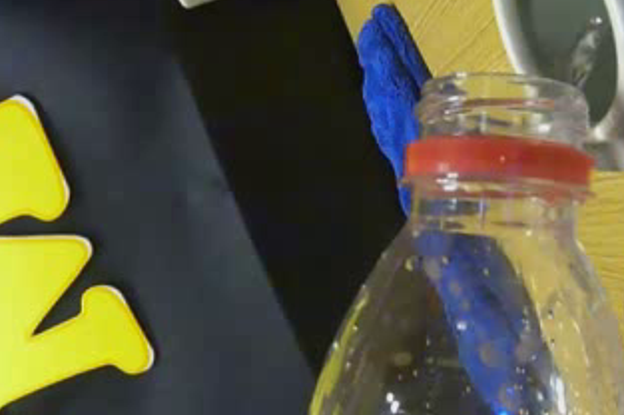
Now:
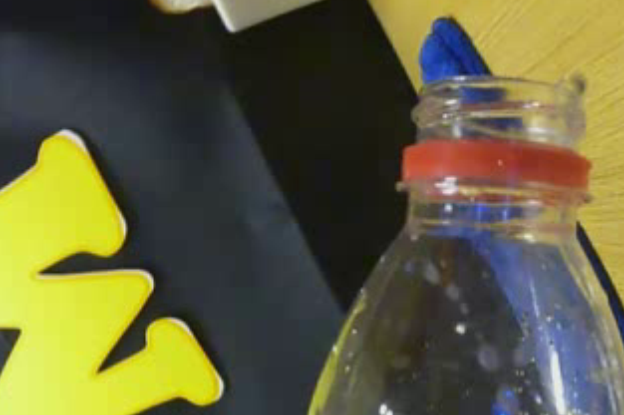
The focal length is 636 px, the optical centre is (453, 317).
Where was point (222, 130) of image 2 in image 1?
[166, 104]
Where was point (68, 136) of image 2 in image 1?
[20, 101]
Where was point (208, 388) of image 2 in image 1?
[138, 356]
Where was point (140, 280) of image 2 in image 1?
[79, 246]
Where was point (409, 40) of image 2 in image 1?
[356, 25]
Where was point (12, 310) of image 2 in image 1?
out of view
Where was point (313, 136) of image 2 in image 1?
[254, 115]
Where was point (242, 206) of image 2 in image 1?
[178, 180]
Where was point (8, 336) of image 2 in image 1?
out of view
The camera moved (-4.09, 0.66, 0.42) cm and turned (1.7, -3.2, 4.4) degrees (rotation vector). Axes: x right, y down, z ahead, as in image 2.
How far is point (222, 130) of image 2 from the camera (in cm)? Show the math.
In image 1: (166, 104)
Lens distortion: too large to triangulate
Depth by eye ≈ 53.9 cm
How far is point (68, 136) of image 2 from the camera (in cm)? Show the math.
In image 1: (20, 101)
Lens distortion: too large to triangulate
Depth by eye ≈ 51.3 cm
